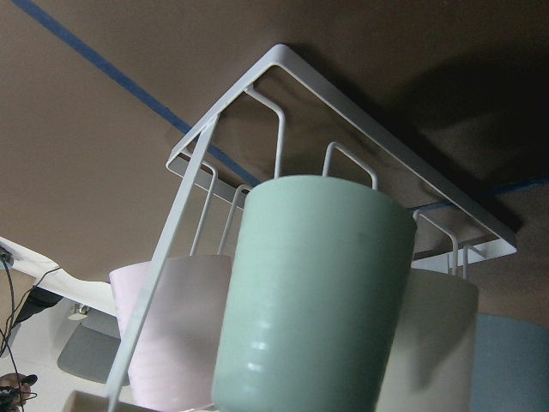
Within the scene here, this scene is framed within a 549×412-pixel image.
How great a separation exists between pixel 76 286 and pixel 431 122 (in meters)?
1.085

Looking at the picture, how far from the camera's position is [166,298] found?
22.0cm

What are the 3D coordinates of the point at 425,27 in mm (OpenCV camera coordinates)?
(66, -79, 175)

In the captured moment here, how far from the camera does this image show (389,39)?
0.183 metres

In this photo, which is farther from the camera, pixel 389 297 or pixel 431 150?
pixel 431 150

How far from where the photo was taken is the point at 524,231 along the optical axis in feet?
0.948

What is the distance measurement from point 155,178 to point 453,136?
221 mm

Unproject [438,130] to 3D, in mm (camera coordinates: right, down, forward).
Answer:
(92, -44, 223)

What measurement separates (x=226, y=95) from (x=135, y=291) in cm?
12.2

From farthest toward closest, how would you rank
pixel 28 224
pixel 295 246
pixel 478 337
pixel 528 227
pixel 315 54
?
pixel 28 224, pixel 528 227, pixel 478 337, pixel 315 54, pixel 295 246

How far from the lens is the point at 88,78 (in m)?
0.241

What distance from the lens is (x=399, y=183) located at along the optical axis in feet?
0.884

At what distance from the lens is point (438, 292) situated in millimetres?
186

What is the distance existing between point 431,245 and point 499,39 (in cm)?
19.2

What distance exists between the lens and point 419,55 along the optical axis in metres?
0.187

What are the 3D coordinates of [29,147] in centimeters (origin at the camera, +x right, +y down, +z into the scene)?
(-19.7, -4.9, 31.9)

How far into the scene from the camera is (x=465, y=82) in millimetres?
195

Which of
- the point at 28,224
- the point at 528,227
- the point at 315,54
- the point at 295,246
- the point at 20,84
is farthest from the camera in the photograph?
the point at 28,224

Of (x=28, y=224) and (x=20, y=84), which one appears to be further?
(x=28, y=224)

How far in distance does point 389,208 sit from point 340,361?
5.7cm

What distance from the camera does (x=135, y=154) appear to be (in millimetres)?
301

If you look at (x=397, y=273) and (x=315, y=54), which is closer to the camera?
(x=397, y=273)

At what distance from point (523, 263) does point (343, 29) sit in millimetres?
260
